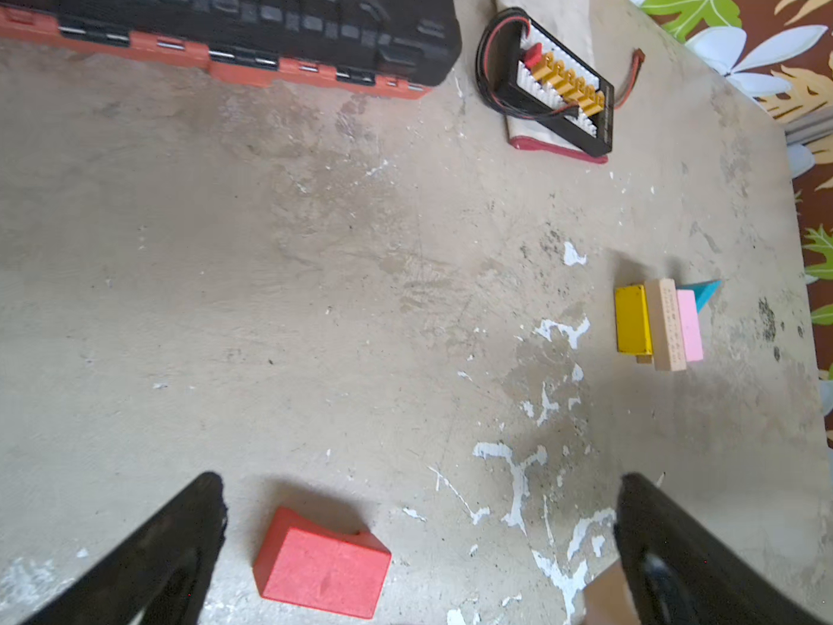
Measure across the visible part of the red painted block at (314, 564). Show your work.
Actual size ≈ 6.5 cm
Edges: (261, 548), (382, 585)
Size in pixels = sqrt((382 - 261)^2 + (585 - 548)^2) = 127 px
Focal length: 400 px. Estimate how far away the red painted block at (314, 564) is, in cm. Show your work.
Depth = focal length * actual size / size in pixels = 400 * 6.5 / 127 = 20.5 cm
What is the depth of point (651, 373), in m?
0.398
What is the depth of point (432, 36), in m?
0.245
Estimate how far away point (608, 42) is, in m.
0.451
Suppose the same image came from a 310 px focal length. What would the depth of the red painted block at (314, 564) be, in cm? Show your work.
Depth = focal length * actual size / size in pixels = 310 * 6.5 / 127 = 15.9 cm
